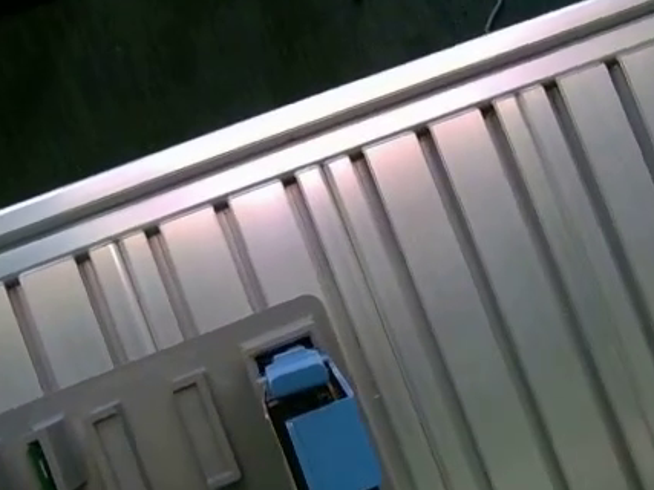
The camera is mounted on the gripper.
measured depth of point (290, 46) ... 119.1 cm
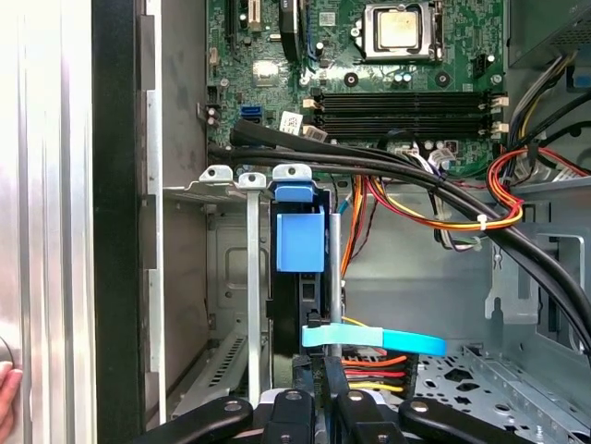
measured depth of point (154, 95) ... 15.4 cm
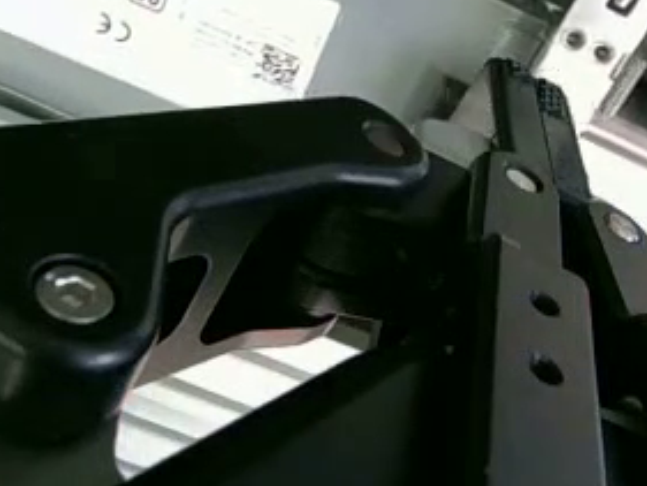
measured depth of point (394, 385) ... 8.5 cm
